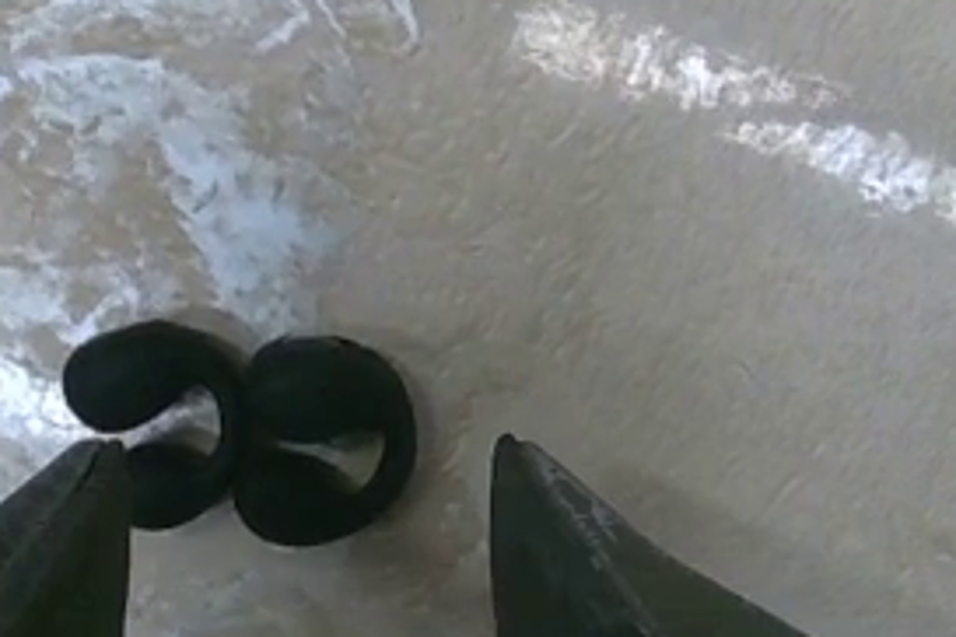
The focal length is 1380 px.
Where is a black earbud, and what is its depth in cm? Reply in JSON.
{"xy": [327, 390], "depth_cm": 17.3}
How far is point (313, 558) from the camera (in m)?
0.182
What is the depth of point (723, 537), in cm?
17.2
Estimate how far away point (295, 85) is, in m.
0.177
